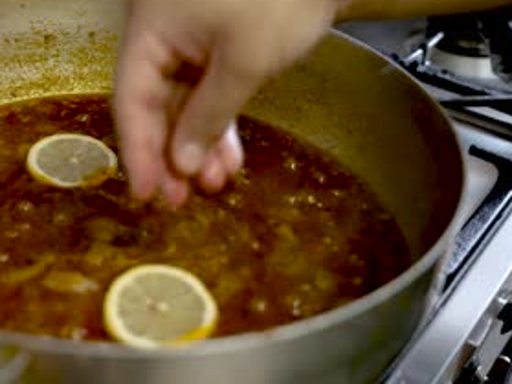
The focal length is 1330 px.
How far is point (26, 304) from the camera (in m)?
0.763
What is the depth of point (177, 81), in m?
0.708
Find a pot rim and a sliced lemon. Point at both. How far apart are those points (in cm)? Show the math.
Pot rim: at (76, 344), depth ≈ 60.2 cm
Sliced lemon: at (158, 307), depth ≈ 73.8 cm
Gap in the image plane ≈ 4.3 cm
Depth gap = 73.8 - 60.2 = 13.6 cm
Straight-line distance = √(gap in the image plane² + depth gap²) = √(4.3² + 13.6²) = 14.3 cm
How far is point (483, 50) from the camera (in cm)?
109.4
